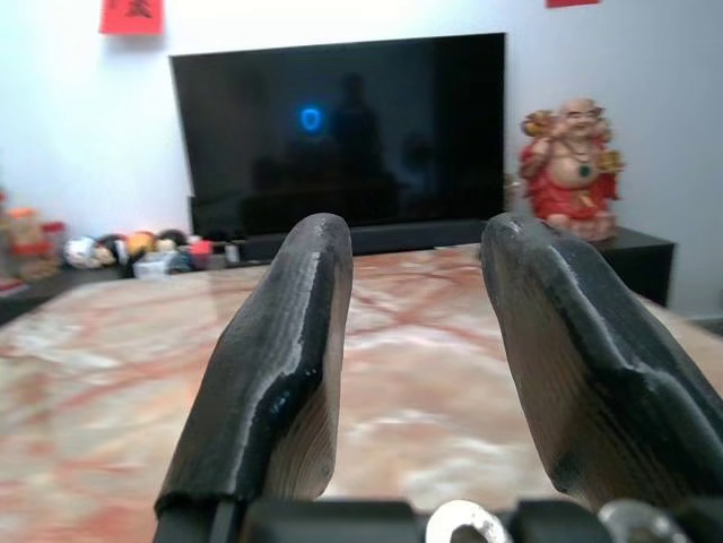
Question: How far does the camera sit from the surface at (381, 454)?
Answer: about 31.6 cm

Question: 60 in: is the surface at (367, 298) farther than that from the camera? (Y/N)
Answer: N

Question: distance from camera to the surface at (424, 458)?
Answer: about 30.7 cm

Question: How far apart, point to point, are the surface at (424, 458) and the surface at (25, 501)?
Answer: about 26.6 cm

